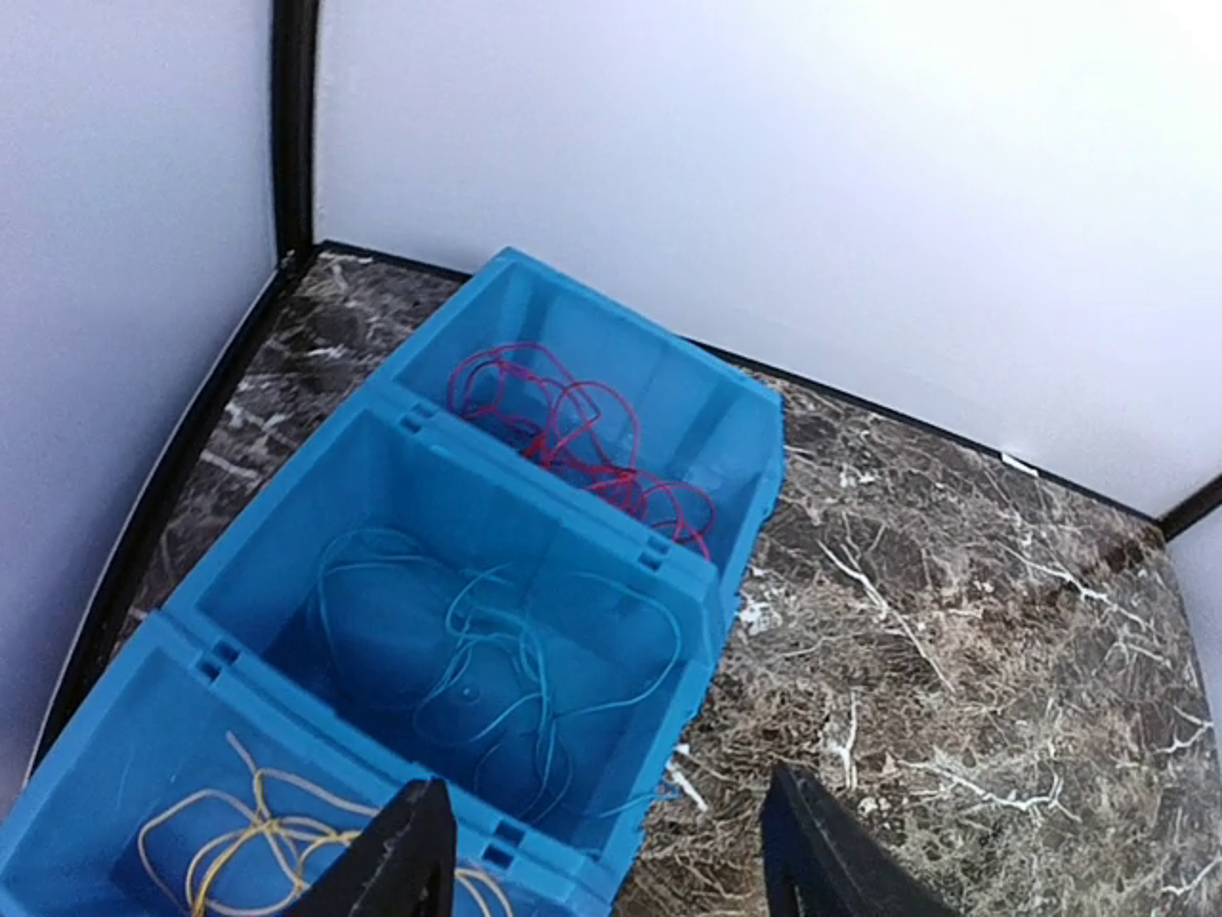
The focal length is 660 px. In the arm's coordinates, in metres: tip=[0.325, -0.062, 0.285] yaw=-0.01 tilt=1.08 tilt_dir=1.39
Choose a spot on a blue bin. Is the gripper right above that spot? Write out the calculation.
Blue bin: pixel (711, 421)
Spot straight below the gripper: (458, 854)
Error right in the image: about 0.133 m
Error up in the image: about 0.260 m
Image right, in the arm's axes = (cos(yaw), sin(yaw)) = (cos(-0.01), sin(-0.01)) = (1.000, -0.010)
Image up, in the arm's axes = (-sin(yaw), cos(yaw)) = (0.010, 1.000)
Move = error right * image right + error up * image up = 0.133 * (1.000, -0.010) + 0.260 * (0.010, 1.000) = (0.136, 0.259) m
Target = tip + move = (0.325, -0.062) + (0.136, 0.259) = (0.461, 0.197) m
Distance to move = sqrt(0.136^2 + 0.259^2) = 0.293 m
Lined up (within 0.02 m)? 0.293 >= 0.02, so no
